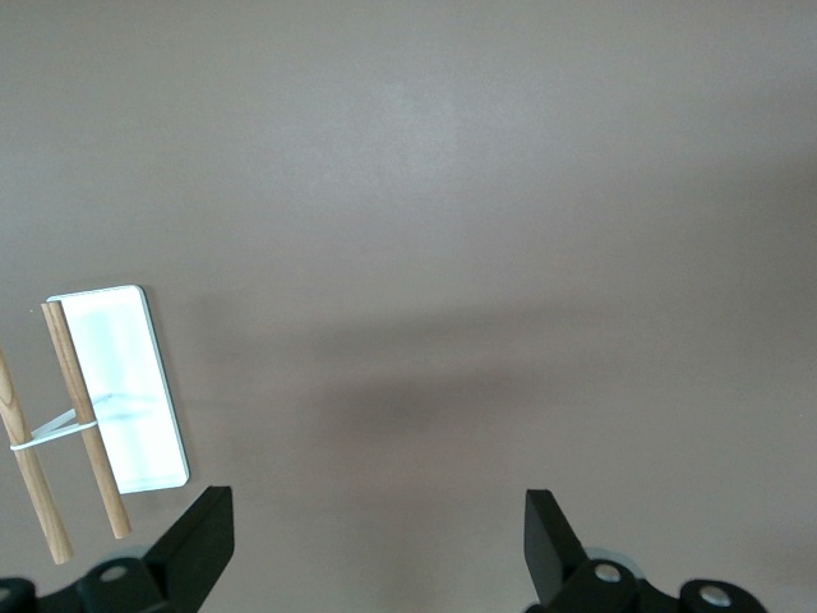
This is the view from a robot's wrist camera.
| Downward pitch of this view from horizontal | 78° |
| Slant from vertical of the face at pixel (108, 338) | 89° |
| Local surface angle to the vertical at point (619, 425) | 90° |
